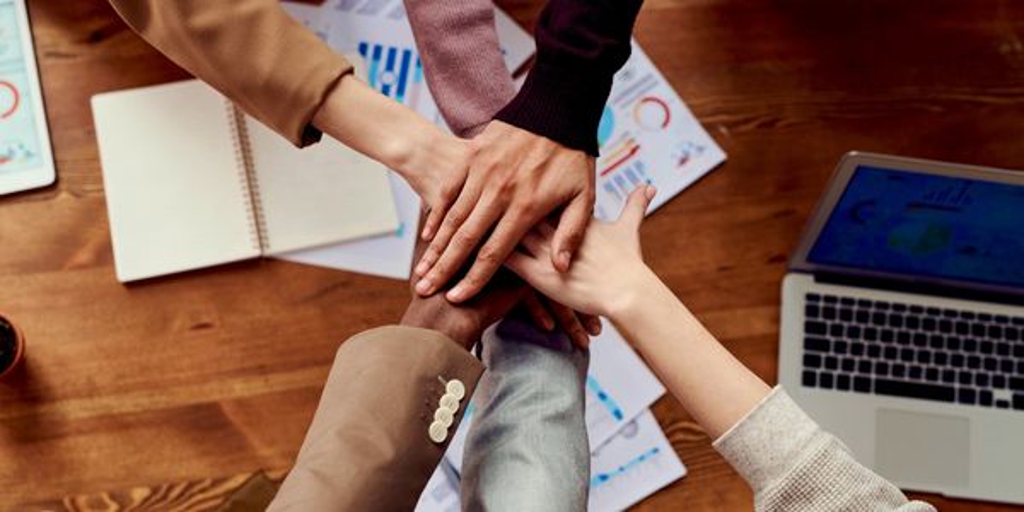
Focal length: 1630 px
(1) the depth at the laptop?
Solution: It's roughly 152cm from the lens.
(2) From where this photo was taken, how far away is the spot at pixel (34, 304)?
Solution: Roughly 153cm.
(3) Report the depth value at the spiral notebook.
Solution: Roughly 155cm.
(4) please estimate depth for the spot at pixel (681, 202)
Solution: Roughly 157cm from the viewpoint.
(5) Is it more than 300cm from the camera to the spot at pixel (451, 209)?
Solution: No.
